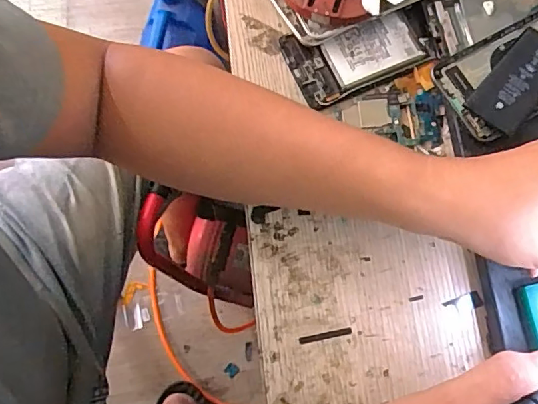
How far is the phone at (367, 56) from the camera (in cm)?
42.8
